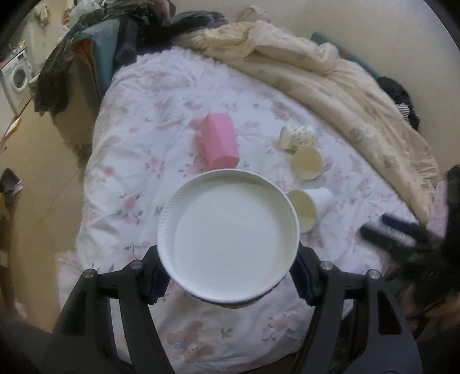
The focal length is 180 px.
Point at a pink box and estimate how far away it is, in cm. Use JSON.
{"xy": [218, 130], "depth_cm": 29.3}
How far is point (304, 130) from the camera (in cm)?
35.2
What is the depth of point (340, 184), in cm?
36.0
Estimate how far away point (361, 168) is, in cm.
40.0
